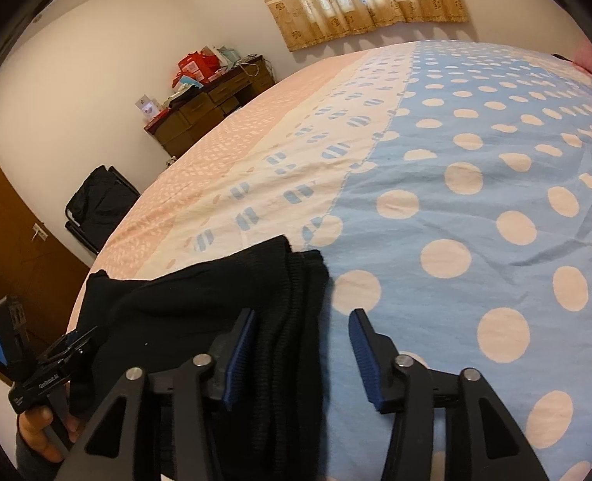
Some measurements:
Looking through the camera, the point at (353, 372) is about 98 mm away.
Looking through the camera, the point at (374, 63) is about 494 mm away.
Looking through the camera, the point at (379, 310) is about 113 mm away.
Looking through the camera, the point at (227, 106) is about 1834 mm away.
Looking through the camera, the point at (348, 284) is about 131 mm away.
Looking through the camera, the point at (395, 277) is about 120 mm away.
The estimated depth of the point at (195, 327) from the camera is 134 mm.
The straight-line distance between the point at (374, 63) and the point at (353, 372) is 703 mm.
